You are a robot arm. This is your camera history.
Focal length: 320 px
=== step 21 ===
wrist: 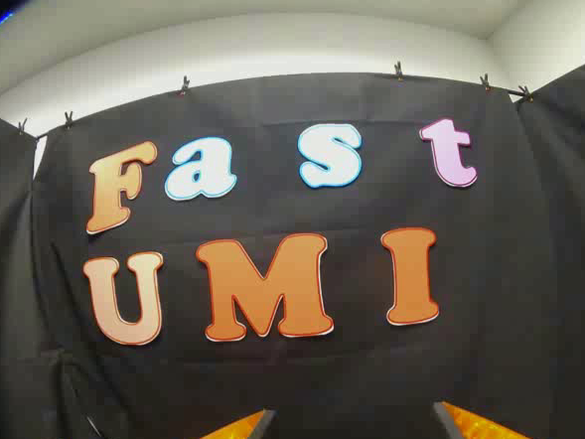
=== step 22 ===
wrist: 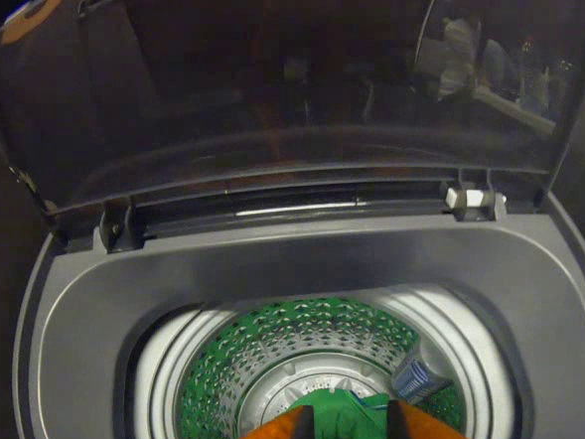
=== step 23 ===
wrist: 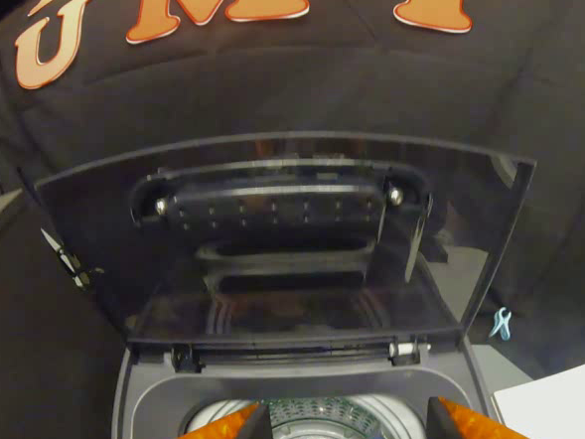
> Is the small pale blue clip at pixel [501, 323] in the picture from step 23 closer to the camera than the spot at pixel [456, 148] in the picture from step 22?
no
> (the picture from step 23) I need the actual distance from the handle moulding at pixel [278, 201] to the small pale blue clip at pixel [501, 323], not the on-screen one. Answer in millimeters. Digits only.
1190
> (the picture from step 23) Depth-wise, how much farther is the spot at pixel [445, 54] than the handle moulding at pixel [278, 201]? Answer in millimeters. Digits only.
336
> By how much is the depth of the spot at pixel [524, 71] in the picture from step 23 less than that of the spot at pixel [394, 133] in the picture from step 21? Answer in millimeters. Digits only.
491
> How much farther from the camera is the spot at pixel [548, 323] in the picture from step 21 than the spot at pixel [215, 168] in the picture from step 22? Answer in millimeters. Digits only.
584
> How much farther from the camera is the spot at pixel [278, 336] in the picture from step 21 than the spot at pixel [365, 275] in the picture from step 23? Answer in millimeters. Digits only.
586
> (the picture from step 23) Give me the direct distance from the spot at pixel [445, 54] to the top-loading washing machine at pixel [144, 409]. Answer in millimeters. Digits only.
854
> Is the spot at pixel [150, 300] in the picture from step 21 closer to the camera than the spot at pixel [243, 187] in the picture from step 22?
no
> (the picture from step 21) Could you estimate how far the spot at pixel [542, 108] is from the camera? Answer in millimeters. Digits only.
996
